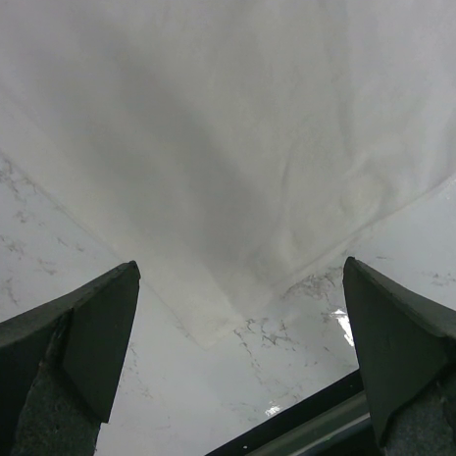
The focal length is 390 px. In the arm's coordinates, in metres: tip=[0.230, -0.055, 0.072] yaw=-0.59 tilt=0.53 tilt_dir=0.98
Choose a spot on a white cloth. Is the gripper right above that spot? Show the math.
White cloth: pixel (226, 129)
Where the gripper would land: (241, 216)
Gap right in the picture ≈ -0.008 m
Gap up in the picture ≈ 0.045 m
Picture right, in the arm's axes = (cos(yaw), sin(yaw)) = (cos(-0.59), sin(-0.59)) = (0.831, -0.556)
Picture up, in the arm's axes = (-sin(yaw), cos(yaw)) = (0.556, 0.831)
Move = gap right × picture right + gap up × picture up = -0.008 × (0.831, -0.556) + 0.045 × (0.556, 0.831) = (0.018, 0.042) m
Target = tip + move = (0.230, -0.055) + (0.018, 0.042) = (0.248, -0.013) m
Length of the move = √(0.018² + 0.042²) = 0.046 m
Lined up (within 0.02 m)? 0.046 ≥ 0.02, so no
